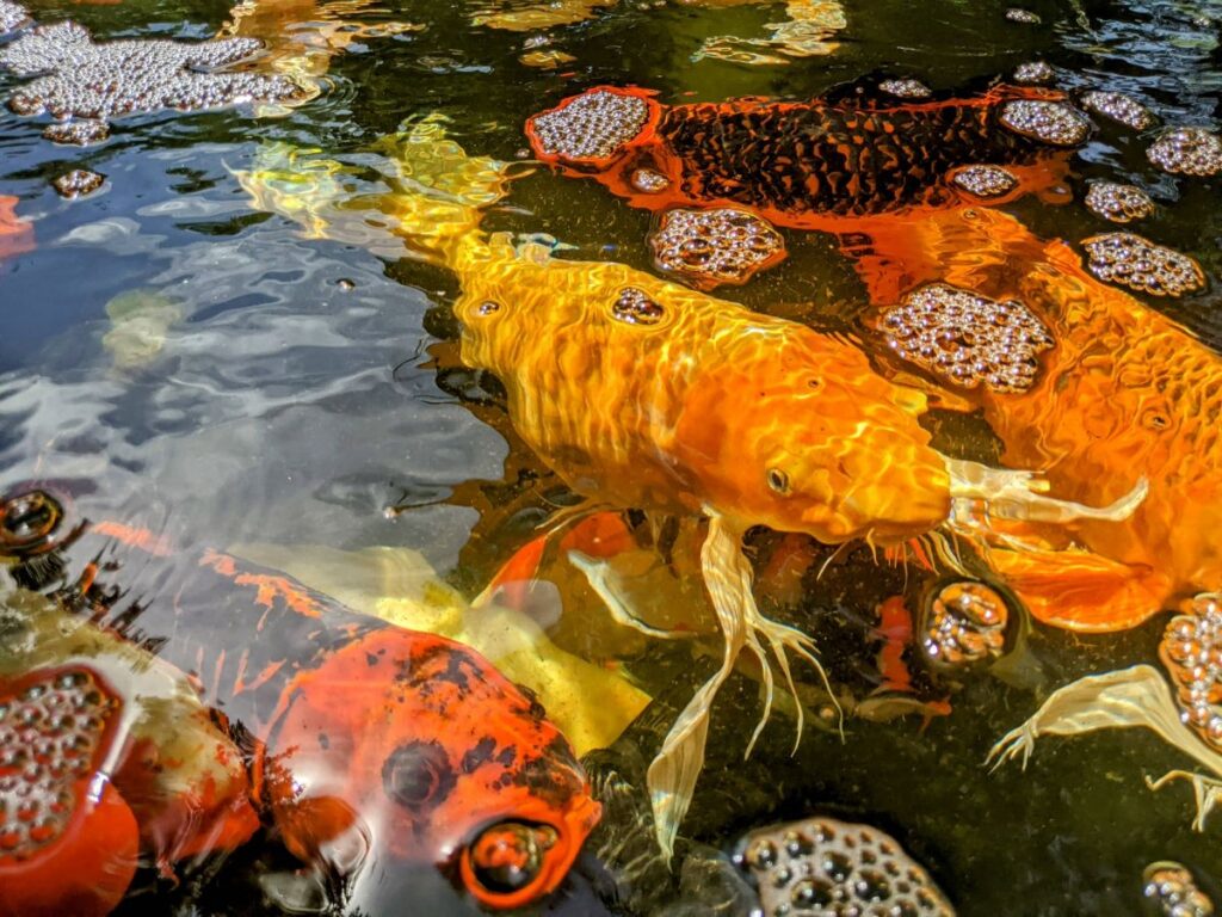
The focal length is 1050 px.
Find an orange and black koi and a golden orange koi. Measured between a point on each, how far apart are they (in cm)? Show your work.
Orange and black koi: pixel (790, 152), depth: about 68.4 cm
Golden orange koi: pixel (692, 416), depth: about 47.3 cm
Gap in the image plane: about 19.8 cm
Depth gap = 68.4 - 47.3 = 21.1 cm
Distance = sqrt(gap in the image plane^2 + depth gap^2) = sqrt(19.8^2 + 21.1^2) = 28.9 cm
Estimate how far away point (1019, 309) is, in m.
0.570
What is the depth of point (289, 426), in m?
0.518
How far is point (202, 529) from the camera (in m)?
0.476
